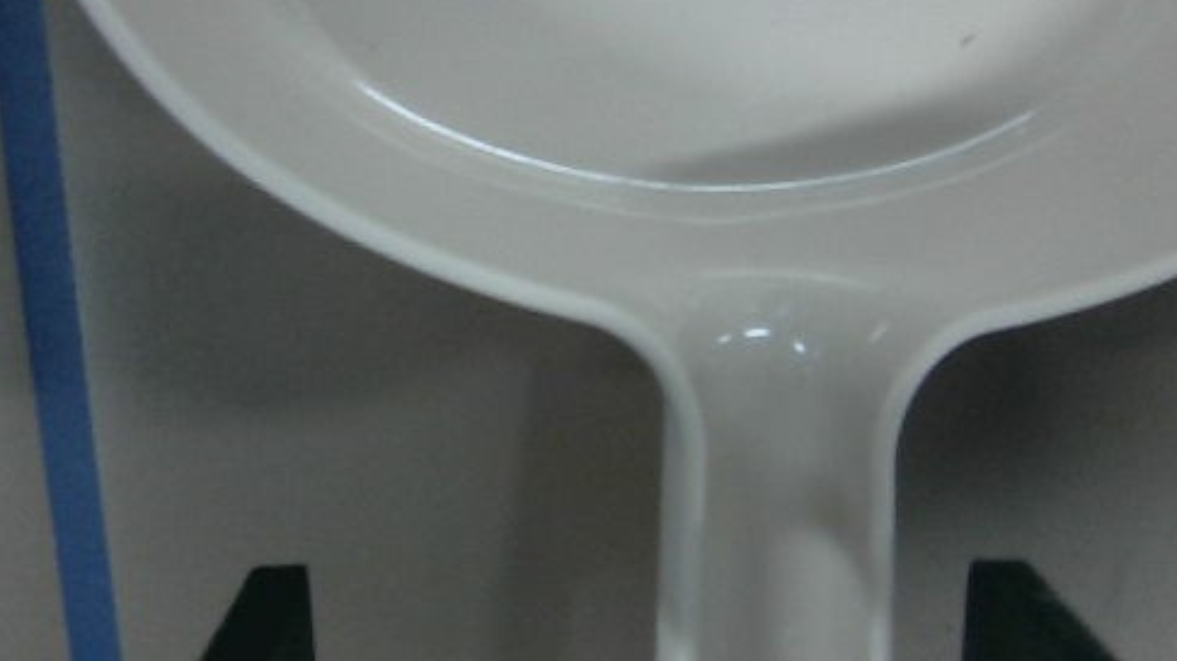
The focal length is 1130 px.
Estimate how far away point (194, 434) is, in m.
0.215
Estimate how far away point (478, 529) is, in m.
0.224
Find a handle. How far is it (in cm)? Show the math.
Pixel: (788, 374)
Edge pixels: (662, 585), (890, 587)
Span in the image = √((890 - 662)² + (587 - 585)²) = 228 px
Real span ≈ 3.3 cm
Distance from the camera = focal length × real span / span in the image = 1130 × 3.3 / 228 = 16.4 cm
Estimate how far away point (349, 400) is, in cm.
21.6
